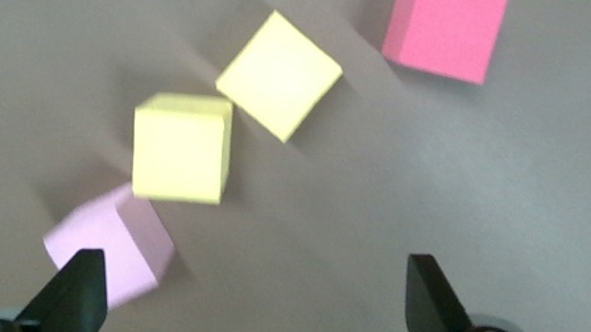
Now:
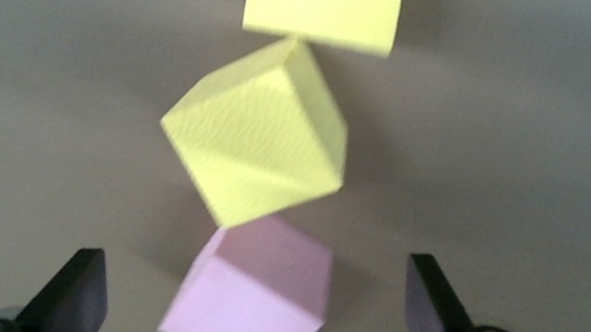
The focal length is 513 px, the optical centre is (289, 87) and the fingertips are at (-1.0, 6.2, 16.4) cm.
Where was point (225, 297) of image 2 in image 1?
[104, 236]
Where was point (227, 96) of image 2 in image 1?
[182, 116]
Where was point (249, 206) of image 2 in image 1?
[157, 186]
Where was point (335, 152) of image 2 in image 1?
[223, 180]
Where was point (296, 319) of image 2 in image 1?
[142, 270]
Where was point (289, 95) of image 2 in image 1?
[220, 136]
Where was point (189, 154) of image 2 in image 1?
[138, 139]
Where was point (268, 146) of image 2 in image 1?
[189, 158]
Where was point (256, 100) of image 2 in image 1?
[198, 128]
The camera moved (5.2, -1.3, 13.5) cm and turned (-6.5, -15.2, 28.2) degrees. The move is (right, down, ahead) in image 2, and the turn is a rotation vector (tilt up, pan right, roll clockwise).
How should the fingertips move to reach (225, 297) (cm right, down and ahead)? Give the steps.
Match in image 1: (104, 236)
Lens distortion: small
Without the rotation = (104, 236) rotated by (6.5, 15.2, -28.2) degrees = (317, 205)
Parallax in x = 317 - 225 = 92 px
Pixels from centre = 317 - 289 = 28 px
Depth = (focal length × move right - pixels from centre × move ahead) / parallax = (513 × 5.2 - 28 × 13.5) / 92 = (2667.6 - 378) / 92 = 2289.6 / 92 = 24.9 cm
Right of the camera = (x - centre x) × depth / focal length = (225 - 289) × 24.9 / 513 = -3.1 cm
Down from the camera = (y - centre y) × depth / focal length = (297 - 87) × 24.9 / 513 = 10.2 cm
Offset = (right, down, depth) - fingertips = (-3.1, 10.2, 24.9) - (-1.0, 6.2, 16.4) = (-2.1, 4.0, 8.5) cm
Between the fingers? no
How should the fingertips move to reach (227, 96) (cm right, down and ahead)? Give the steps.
Match in image 1: (182, 116)
Lens distortion: small
Without the rotation = (182, 116) rotated by (6.5, 15.2, -28.2) degrees = (326, 73)
Parallax in x = 326 - 227 = 99 px
Pixels from centre = 326 - 289 = 37 px
Depth = (focal length × move right - pixels from centre × move ahead) / parallax = (513 × 5.2 - 37 × 13.5) / 99 = (2667.6 - 499.5) / 99 = 2168.1 / 99 = 21.9 cm
Right of the camera = (x - centre x) × depth / focal length = (227 - 289) × 21.9 / 513 = -2.6 cm
Down from the camera = (y - centre y) × depth / focal length = (96 - 87) × 21.9 / 513 = 0.4 cm
Offset = (right, down, depth) - fingertips = (-2.6, 0.4, 21.9) - (-1.0, 6.2, 16.4) = (-1.6, -5.8, 5.5) cm
Between the fingers? no
